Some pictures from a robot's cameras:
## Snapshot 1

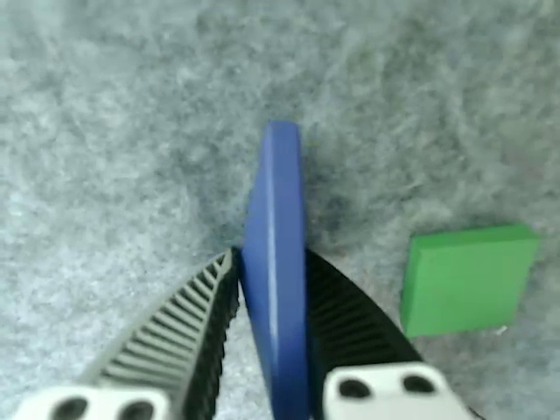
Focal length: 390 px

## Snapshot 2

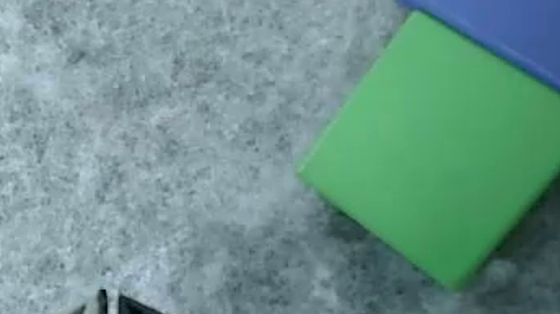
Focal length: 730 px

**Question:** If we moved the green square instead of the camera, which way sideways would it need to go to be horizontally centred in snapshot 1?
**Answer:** left

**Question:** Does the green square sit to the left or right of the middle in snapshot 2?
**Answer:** right

